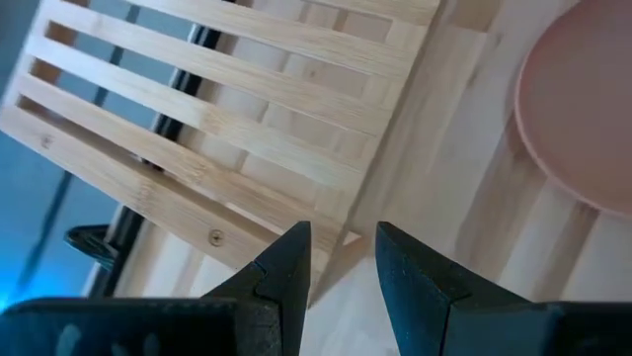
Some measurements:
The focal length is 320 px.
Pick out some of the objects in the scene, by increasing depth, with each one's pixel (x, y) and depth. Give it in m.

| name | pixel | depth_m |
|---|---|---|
| wooden slatted rack | [230, 217] | 0.158 |
| pink plate | [574, 94] | 0.263 |

